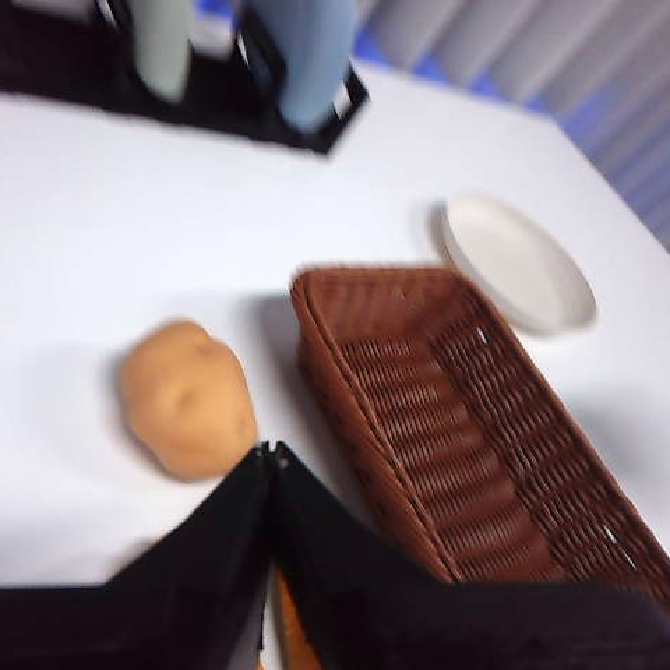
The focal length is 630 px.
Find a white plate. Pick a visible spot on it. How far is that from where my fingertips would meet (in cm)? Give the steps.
Where the fingertips would meet: pixel (269, 463), depth ≈ 13.3 cm
White plate: pixel (517, 260), depth ≈ 72.2 cm
Ahead = object depth - fingertip depth = 72.2 - 13.3 = 58.9 cm
Right of the fingertips ≈ 28.0 cm
Down from the fingertips ≈ -11.3 cm
Distance = √(ahead² + right² + down²) = √(58.9² + 28.0² + (-11.3)²) = 66.2 cm
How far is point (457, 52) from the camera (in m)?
0.98
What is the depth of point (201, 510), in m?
0.10
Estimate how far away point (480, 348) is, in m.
0.48
